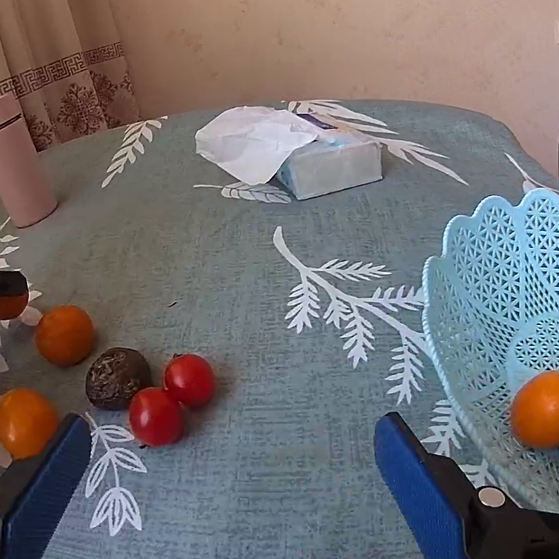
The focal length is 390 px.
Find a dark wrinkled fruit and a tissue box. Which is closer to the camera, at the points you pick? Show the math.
Dark wrinkled fruit: pixel (119, 374), depth ~ 20.3 cm
Tissue box: pixel (344, 160), depth ~ 31.5 cm
Compare the depths: 20.3 < 31.5
Closer: dark wrinkled fruit
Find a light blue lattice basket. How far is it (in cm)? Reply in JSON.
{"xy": [547, 282], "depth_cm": 18.9}
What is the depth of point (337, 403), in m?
0.19
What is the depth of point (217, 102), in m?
1.12
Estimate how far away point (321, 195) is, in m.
0.33
